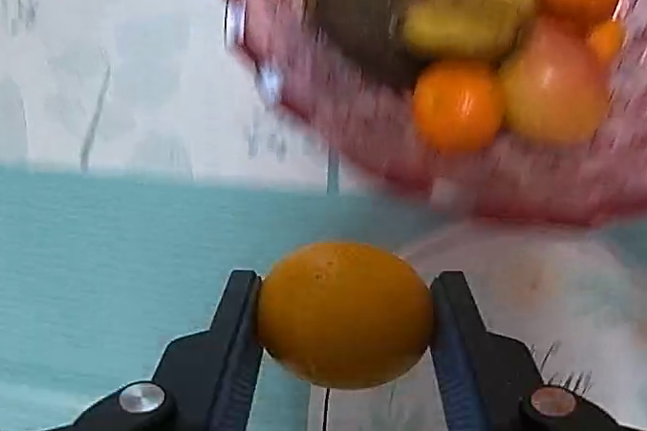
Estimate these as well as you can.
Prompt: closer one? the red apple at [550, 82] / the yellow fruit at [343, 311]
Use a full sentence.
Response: Of the red apple at [550, 82] and the yellow fruit at [343, 311], nearest the camera position is the yellow fruit.

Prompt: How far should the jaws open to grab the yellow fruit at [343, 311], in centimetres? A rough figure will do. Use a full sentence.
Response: A gripper closing on the yellow fruit at [343, 311] needs an opening of about 3 centimetres.

